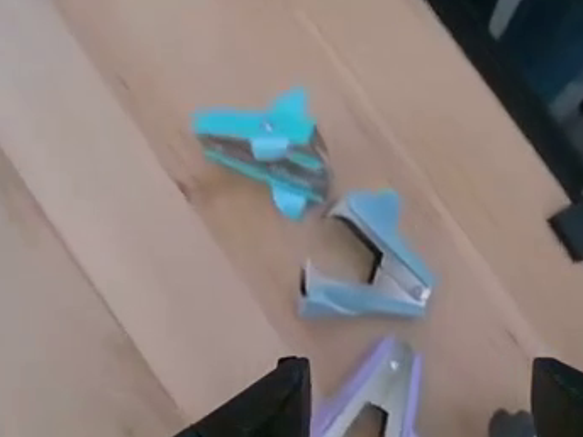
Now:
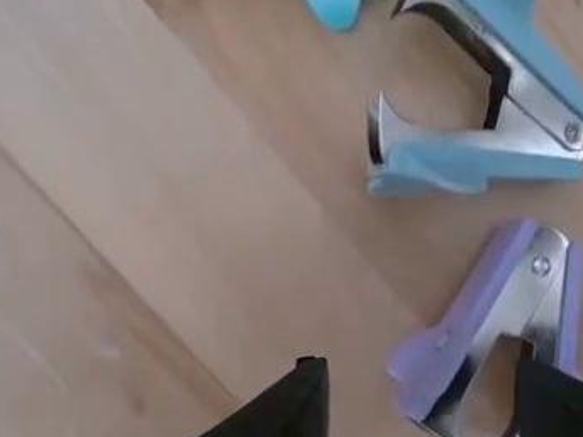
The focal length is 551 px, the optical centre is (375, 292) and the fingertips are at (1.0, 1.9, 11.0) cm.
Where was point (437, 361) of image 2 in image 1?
[327, 416]
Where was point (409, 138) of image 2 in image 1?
[323, 284]
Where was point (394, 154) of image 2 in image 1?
[313, 291]
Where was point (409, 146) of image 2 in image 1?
[323, 288]
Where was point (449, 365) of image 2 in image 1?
[334, 418]
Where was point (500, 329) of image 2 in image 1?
[367, 400]
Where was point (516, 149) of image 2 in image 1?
[385, 296]
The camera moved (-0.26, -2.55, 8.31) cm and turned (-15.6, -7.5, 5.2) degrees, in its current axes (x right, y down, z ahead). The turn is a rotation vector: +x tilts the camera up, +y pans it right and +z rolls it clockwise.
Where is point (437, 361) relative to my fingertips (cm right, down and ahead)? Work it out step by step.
Match in image 1: (327, 416)
Lens distortion: small
Without the rotation = (327, 416) rotated by (15.6, 7.5, -5.2) degrees = (404, 264)
Disparity in y = 264 − 361 = -97 px
Pixels from centre = 264 − 292 = -28 px
Depth = (focal length × move down − pixels from centre × move ahead) / disparity = (551 × (-2.55) − (-28) × 8.31) / (-97) = (-1405.05 − (-232.68)) / (-97) = -1172.37 / (-97) = 12.1 cm
Right of the camera = (x − centre x) × depth / focal length = (437 − 375) × 12.1 / 551 = 1.4 cm
Down from the camera = (y − centre y) × depth / focal length = (361 − 292) × 12.1 / 551 = 1.5 cm
Offset = (right, down, depth) − fingertips = (1.4, 1.5, 12.1) − (1.0, 1.9, 11.0) = (0.4, -0.4, 1.1) cm
Would the fingertips close on that exact spot? maybe
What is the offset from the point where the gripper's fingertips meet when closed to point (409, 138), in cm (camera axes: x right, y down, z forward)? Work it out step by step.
Match in image 1: (323, 284)
Lens distortion: small
Without the rotation = (323, 284) rotated by (15.6, 7.5, -5.2) degrees = (387, 132)
Disparity in x = 387 − 409 = -22 px
Pixels from centre = 387 − 375 = 12 px
Depth = (focal length × move right − pixels from centre × move ahead) / disparity = (551 × (-0.26) − 12 × 8.31) / (-22) = (-143.26 − 99.72) / (-22) = -242.98 / (-22) = 11.0 cm
Right of the camera = (x − centre x) × depth / focal length = (409 − 375) × 11.0 / 551 = 0.7 cm
Down from the camera = (y − centre y) × depth / focal length = (138 − 292) × 11.0 / 551 = -3.1 cm
Offset = (right, down, depth) − fingertips = (0.7, -3.1, 11.0) − (1.0, 1.9, 11.0) = (-0.3, -5.0, 0.0) cm
Would the fingertips close on that exact spot? no
